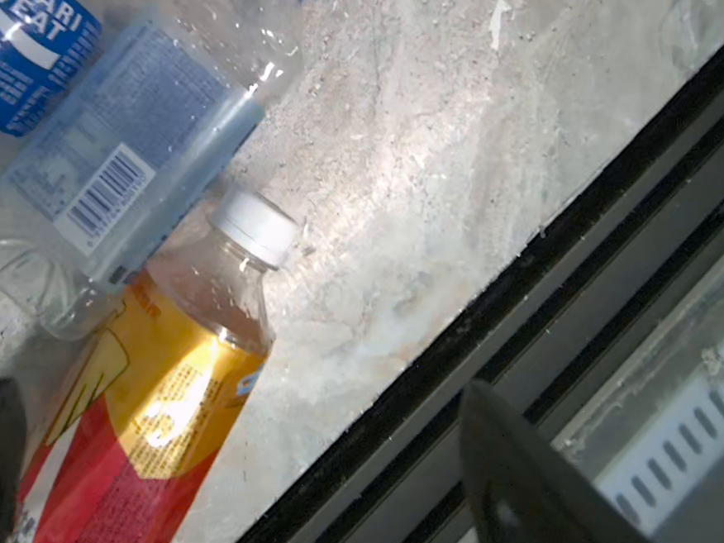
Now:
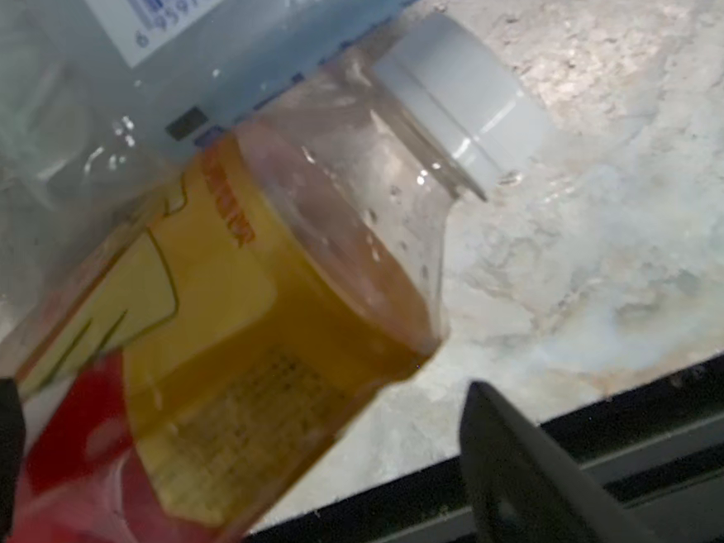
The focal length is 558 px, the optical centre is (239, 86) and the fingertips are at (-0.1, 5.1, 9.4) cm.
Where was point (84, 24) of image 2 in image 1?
[62, 244]
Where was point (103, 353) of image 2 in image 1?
[94, 399]
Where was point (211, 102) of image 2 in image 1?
[126, 261]
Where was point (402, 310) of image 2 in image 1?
[247, 330]
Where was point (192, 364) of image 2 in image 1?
[140, 388]
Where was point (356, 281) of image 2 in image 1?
[218, 322]
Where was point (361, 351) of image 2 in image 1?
[225, 355]
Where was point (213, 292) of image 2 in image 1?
[146, 347]
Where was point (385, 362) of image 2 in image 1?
[241, 360]
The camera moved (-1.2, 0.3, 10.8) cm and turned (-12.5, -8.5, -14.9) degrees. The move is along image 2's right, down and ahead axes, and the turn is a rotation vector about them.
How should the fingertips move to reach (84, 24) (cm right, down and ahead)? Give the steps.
Same point in image 1: (62, 244)
Lens distortion: small, but non-square pixels can throw off triangulation
Estimated depth ~ 7.6 cm
Right of the camera = (x - centre x) * depth / focal length = (84 - 239) * 7.6 / 558 = -2.1 cm
Down from the camera = (y - centre y) * depth / focal length = (24 - 86) * 7.6 / 558 = -0.8 cm
Offset = (right, down, depth) - fingertips = (-2.1, -0.8, 7.6) - (-0.1, 5.1, 9.4) = (-2.0, -5.9, -1.8) cm
Between the fingers? no
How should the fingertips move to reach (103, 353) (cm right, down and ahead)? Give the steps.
Same point in image 1: (94, 399)
Lens distortion: small, but non-square pixels can throw off triangulation
Estimated depth ~ 9.3 cm
Right of the camera ~ -2.3 cm
Down from the camera ~ 4.1 cm
Offset = (right, down, depth) - fingertips = (-2.3, 4.1, 9.3) - (-0.1, 5.1, 9.4) = (-2.2, -1.0, -0.1) cm
Between the fingers? maybe
